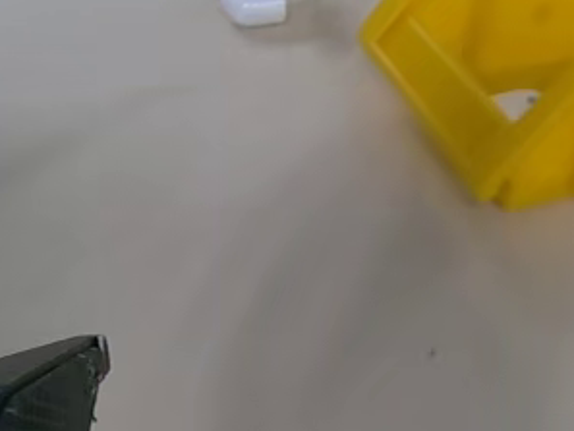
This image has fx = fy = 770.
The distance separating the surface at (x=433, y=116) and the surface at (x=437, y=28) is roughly 62 millimetres.
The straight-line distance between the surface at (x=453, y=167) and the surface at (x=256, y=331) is 129 millimetres.
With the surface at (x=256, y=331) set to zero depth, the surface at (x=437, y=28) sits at 102 millimetres.
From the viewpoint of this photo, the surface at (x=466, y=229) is 321 millimetres away.
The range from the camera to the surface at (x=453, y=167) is 349 millimetres.
